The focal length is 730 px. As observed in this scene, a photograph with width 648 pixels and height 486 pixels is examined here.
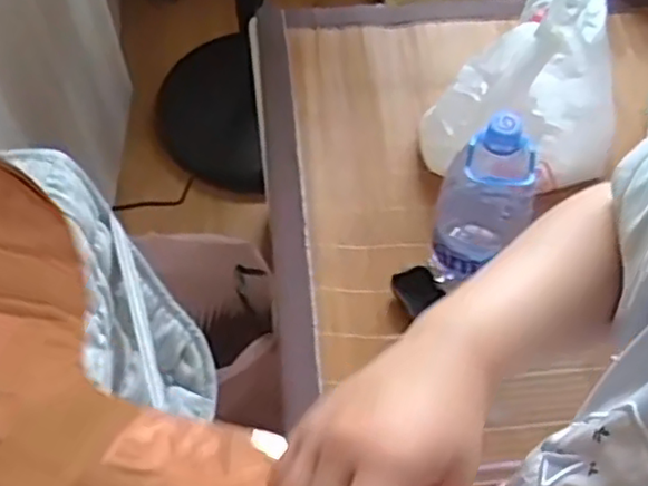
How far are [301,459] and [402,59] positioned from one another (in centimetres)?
87.7

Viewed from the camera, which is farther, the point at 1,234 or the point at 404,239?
the point at 404,239

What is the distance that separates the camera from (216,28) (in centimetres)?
159.2

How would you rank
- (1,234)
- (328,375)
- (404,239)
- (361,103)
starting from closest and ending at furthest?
(1,234) → (328,375) → (404,239) → (361,103)

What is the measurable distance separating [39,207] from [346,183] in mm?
559

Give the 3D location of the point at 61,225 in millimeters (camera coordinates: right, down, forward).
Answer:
(-156, -9, 440)

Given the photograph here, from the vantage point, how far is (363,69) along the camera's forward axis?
42.85 inches

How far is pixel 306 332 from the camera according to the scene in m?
0.90

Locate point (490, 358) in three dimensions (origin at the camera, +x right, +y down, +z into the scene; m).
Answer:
(0.086, 0.060, 0.372)

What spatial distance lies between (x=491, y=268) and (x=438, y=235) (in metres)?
0.40

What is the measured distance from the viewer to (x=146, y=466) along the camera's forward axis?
0.41 meters

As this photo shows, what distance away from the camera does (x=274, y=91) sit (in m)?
1.03

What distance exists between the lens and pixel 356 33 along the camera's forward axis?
3.685 ft

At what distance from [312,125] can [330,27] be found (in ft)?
0.73

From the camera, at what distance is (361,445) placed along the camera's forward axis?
0.31 meters

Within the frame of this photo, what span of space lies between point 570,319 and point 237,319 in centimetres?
74.0

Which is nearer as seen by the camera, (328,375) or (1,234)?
(1,234)

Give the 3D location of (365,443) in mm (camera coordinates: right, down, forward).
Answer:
(18, 86, 306)

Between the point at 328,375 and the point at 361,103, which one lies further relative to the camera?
the point at 361,103

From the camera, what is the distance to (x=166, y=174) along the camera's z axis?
56.69 inches

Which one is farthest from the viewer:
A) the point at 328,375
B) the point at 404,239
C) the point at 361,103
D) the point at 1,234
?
the point at 361,103

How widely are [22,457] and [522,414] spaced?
546mm

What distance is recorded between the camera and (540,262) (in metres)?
0.44
